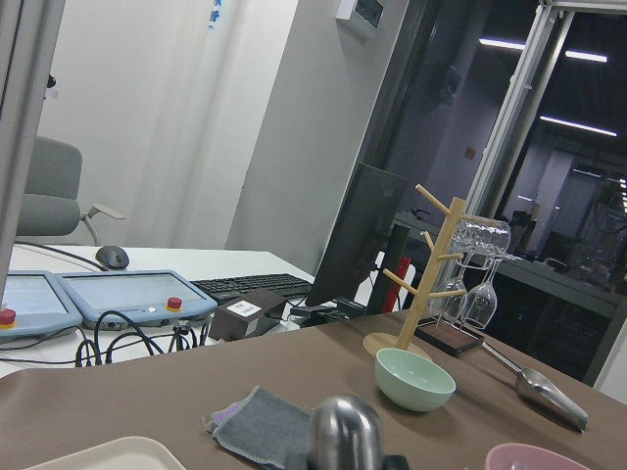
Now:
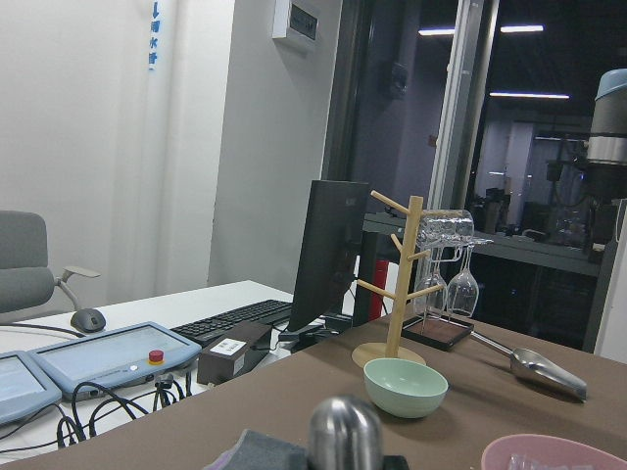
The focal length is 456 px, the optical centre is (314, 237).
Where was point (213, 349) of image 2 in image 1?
[229, 307]
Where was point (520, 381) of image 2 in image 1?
[523, 400]
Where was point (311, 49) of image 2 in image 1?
[371, 36]
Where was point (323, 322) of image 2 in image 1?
[335, 306]
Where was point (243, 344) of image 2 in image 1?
[258, 309]
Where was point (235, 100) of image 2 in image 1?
[287, 73]
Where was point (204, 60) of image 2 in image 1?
[264, 27]
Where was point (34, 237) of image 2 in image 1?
[69, 169]
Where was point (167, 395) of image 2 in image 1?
[182, 340]
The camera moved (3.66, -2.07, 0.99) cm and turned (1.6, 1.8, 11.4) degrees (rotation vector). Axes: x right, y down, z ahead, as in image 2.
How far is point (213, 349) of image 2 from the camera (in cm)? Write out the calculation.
Same point in image 1: (229, 307)
Lens distortion: small
With the camera's turn undone = (229, 307) rotated by (-1.6, -1.8, -11.4) degrees = (231, 338)
Disparity in x = 231 - 213 = 18 px
Pixels from centre = 231 - 314 = -83 px
Depth = (focal length * move right - pixels from centre * move ahead) / disparity = (456 * 3.66 - (-83) * 0.99) / 18 = (1668.96 - (-82.17)) / 18 = 1751.13 / 18 = 97.3 cm
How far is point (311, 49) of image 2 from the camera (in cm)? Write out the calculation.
Same point in image 1: (371, 36)
Lens distortion: small
With the camera's turn undone = (371, 36) rotated by (-1.6, -1.8, -11.4) degrees = (317, 46)
Disparity in x = 317 - 311 = 6 px, too small to triangulate
Estimated depth ≈ 285.4 cm
